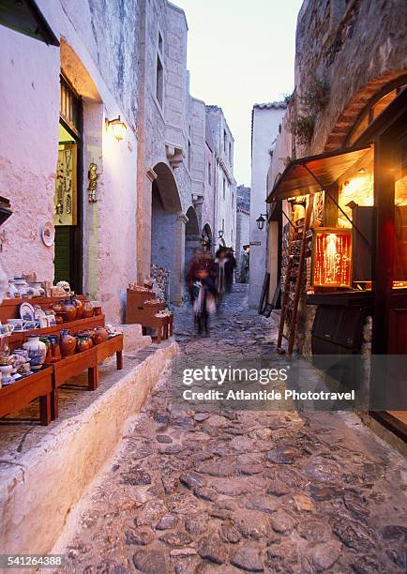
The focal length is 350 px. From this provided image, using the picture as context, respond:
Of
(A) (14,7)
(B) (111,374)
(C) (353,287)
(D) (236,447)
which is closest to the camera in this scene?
(A) (14,7)

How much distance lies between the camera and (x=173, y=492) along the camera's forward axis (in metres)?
2.30

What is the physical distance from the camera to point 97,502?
2.18 meters

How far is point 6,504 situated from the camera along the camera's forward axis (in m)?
1.45

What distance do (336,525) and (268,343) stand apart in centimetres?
505

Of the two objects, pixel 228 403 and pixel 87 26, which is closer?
pixel 228 403

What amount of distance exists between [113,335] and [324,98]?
14.1 ft

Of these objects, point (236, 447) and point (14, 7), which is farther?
point (236, 447)

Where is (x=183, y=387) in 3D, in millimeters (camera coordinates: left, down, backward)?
(260, 1299, -4480)

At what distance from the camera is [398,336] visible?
322 centimetres

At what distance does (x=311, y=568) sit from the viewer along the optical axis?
1.69 meters

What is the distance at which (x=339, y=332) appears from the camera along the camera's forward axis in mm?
3619

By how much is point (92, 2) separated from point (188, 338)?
5.82 metres

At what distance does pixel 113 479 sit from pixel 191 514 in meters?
0.65

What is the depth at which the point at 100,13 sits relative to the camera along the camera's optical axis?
5227 mm

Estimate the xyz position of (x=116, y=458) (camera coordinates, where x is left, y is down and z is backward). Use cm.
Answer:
(68, 134, -272)

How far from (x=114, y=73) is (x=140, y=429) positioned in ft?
19.5

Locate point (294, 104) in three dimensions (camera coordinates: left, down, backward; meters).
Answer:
(-1.79, -3.57, -6.80)

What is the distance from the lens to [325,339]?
3900 millimetres

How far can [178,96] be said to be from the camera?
1093cm

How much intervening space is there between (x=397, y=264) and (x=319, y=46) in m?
3.62

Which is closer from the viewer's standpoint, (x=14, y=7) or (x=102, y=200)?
(x=14, y=7)

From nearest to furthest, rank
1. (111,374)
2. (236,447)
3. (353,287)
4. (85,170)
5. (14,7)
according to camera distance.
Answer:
(14,7), (236,447), (111,374), (353,287), (85,170)
